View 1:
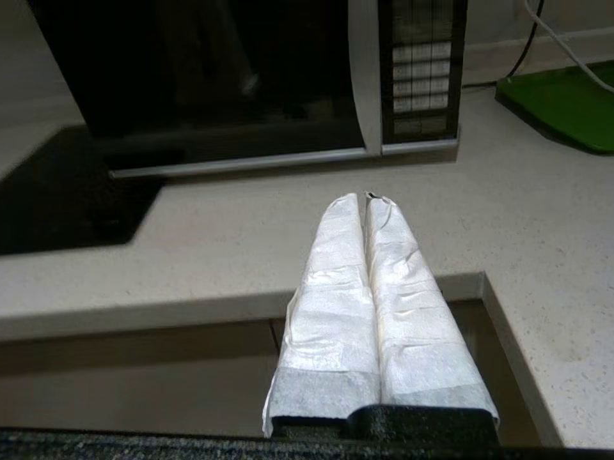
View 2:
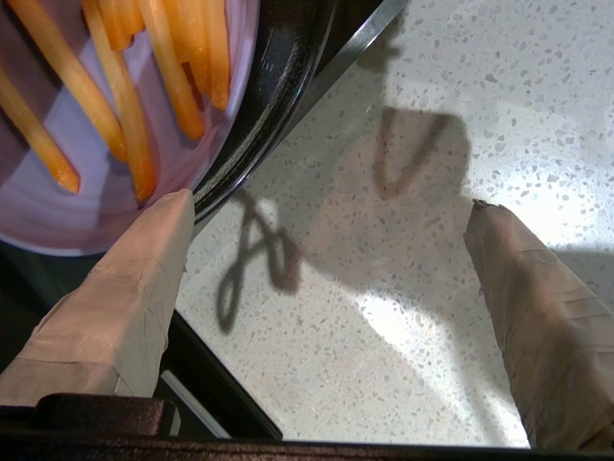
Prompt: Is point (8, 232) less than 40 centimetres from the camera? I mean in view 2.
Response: Yes.

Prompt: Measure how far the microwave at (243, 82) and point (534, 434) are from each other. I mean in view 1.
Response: 45.9 centimetres

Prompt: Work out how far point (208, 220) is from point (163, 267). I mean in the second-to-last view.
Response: Straight line: 8.6 centimetres.

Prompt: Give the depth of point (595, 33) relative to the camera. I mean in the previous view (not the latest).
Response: The depth is 80.9 centimetres.

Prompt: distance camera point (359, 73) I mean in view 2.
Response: Its depth is about 20.5 centimetres.

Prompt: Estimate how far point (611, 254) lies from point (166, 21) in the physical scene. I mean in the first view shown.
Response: It comes to 51.5 centimetres.

